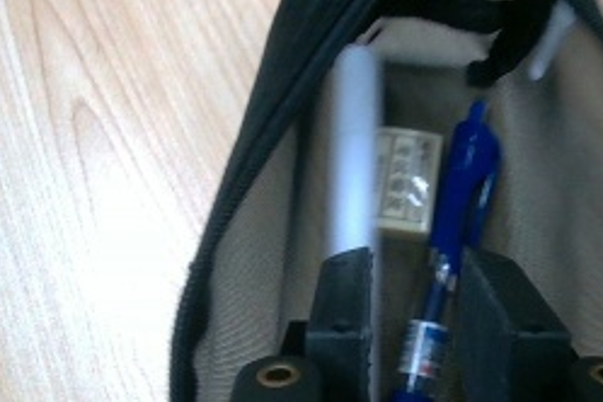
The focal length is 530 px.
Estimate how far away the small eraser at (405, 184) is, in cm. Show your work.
Actual size ≈ 3.3 cm
Opposite edges: (401, 232), (411, 128)
Apparent size = √((411 − 401)² + (232 − 128)²) = 104 px
Distance = focal length × actual size ÷ apparent size = 530 × 3.3 ÷ 104 = 16.8 cm
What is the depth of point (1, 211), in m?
0.169
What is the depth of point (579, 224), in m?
0.168
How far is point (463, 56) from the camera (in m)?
0.177
